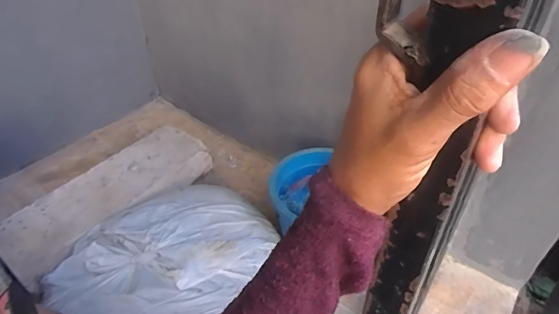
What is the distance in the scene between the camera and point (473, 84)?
0.16 m

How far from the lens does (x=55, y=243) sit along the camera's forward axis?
3.011 feet

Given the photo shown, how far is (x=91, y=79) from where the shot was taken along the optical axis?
1.52 metres

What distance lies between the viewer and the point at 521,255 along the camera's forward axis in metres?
0.85

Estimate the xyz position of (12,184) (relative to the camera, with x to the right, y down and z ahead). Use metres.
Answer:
(-0.872, 0.088, 1.228)

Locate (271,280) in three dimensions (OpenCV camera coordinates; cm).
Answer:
(-0.5, 8.0, 24.7)

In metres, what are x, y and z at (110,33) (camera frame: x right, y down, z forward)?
(-0.629, -0.460, 1.422)

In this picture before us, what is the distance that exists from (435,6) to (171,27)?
1269 mm

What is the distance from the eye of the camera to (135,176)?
3.608 ft

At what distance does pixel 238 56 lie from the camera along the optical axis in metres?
1.15

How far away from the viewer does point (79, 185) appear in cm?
106.7

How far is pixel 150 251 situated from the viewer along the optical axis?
0.87 metres

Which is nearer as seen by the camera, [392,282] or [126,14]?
[392,282]

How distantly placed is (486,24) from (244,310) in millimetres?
220

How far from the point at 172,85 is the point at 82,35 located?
353 millimetres

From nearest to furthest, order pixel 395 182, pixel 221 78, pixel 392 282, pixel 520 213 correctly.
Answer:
pixel 395 182 < pixel 392 282 < pixel 520 213 < pixel 221 78

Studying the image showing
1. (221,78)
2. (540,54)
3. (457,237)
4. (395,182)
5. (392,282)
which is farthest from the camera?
(221,78)

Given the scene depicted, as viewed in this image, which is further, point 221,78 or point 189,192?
point 221,78

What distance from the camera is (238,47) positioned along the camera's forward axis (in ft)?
3.72

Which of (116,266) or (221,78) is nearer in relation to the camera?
(116,266)

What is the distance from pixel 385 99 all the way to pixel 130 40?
148.1 centimetres

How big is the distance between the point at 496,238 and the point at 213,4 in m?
0.94

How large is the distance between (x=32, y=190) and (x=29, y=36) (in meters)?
0.51
